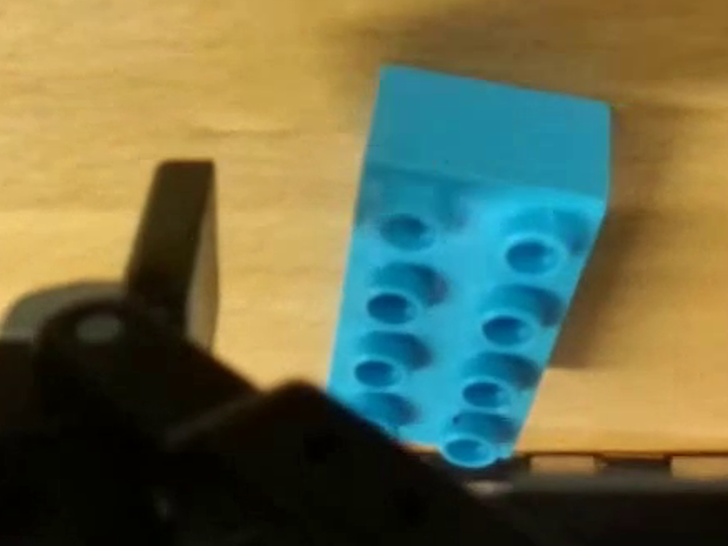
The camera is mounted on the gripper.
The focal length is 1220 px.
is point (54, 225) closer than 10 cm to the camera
no
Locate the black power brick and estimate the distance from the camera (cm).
I don't see the black power brick anywhere in the frame.
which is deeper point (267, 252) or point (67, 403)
The farther one is point (267, 252).
